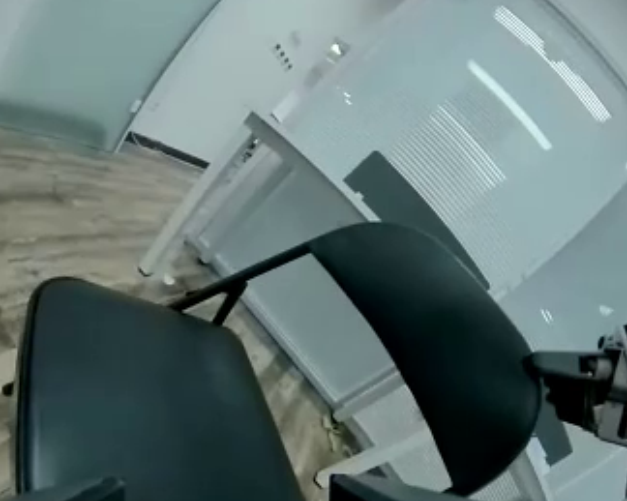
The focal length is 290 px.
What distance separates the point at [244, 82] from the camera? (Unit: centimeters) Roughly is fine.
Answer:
It's 269 cm away.
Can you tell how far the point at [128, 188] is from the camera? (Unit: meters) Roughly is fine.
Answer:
Roughly 1.51 m.
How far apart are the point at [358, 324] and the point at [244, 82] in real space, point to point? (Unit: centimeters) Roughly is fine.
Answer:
roughly 244 cm
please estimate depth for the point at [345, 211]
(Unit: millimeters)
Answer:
It's about 878 mm away.
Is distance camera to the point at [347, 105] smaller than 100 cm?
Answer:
no
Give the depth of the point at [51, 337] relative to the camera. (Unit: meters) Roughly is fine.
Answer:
About 0.22 m from the camera.
